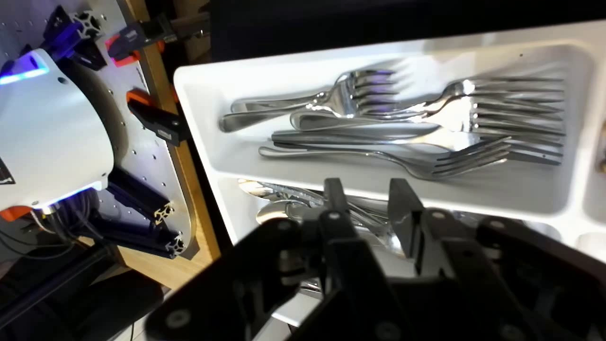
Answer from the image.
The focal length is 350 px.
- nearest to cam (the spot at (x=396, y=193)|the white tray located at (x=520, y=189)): The spot at (x=396, y=193).
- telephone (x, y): No telephone visible.
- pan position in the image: Pan not found.
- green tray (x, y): Not in frame.
